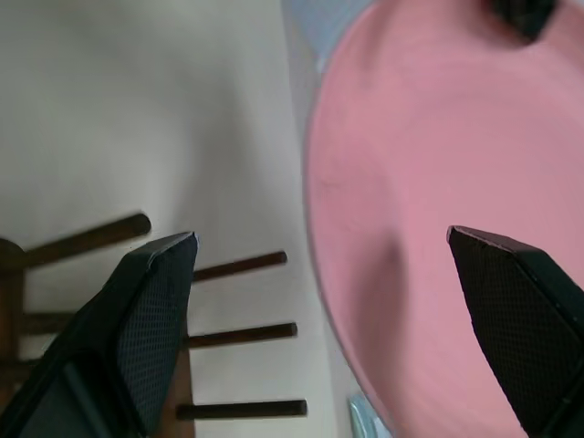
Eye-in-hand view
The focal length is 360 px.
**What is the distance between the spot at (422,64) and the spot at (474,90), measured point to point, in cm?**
Approx. 3.5 centimetres

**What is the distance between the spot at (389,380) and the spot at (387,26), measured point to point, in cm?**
Approx. 12.5 centimetres

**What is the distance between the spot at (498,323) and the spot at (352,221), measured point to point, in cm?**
Approx. 5.1 centimetres

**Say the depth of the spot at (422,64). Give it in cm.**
Approx. 15.3 centimetres

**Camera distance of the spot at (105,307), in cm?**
Approx. 6.2 centimetres

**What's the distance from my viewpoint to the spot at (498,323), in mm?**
Approx. 78 millimetres

